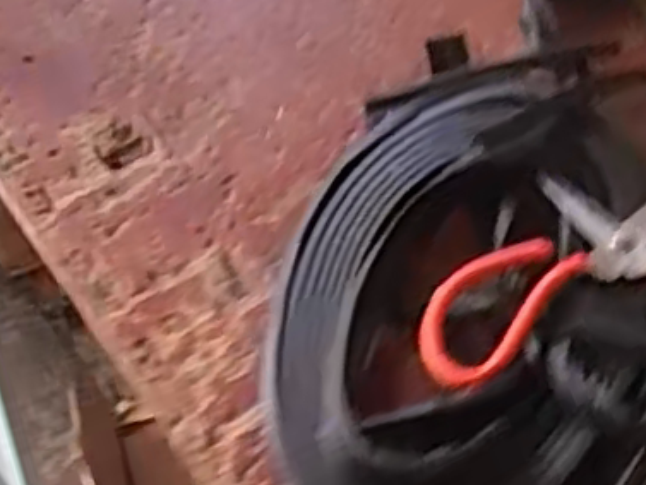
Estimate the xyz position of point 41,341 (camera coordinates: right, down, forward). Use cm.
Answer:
(-38.3, 13.6, 140.6)

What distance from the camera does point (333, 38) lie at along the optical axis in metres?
0.658

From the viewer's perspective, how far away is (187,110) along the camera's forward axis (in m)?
0.637

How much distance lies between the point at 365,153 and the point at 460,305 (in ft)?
0.370

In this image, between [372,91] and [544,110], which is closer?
[544,110]

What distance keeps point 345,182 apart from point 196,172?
95 millimetres

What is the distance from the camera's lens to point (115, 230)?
1.952 ft

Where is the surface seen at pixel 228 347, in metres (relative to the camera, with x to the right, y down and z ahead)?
(-0.051, 0.056, 0.552)

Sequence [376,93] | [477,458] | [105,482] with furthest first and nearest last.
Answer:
[105,482], [376,93], [477,458]

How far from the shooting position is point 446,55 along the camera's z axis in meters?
0.622

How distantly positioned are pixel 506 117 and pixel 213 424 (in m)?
0.231

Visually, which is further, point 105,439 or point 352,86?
point 105,439

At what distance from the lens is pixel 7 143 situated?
0.631 m

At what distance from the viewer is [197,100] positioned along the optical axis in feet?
2.104

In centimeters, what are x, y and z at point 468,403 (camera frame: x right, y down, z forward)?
(7.1, 7.9, 49.6)

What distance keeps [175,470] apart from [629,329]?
0.783 m

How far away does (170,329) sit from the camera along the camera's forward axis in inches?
22.12

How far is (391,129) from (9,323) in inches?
38.57

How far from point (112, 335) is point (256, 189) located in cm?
11.9

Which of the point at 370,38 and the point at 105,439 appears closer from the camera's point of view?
the point at 370,38

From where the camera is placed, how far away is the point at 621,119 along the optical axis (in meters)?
0.591

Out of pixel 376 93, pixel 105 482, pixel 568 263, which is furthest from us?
pixel 105 482

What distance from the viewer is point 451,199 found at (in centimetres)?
56.2
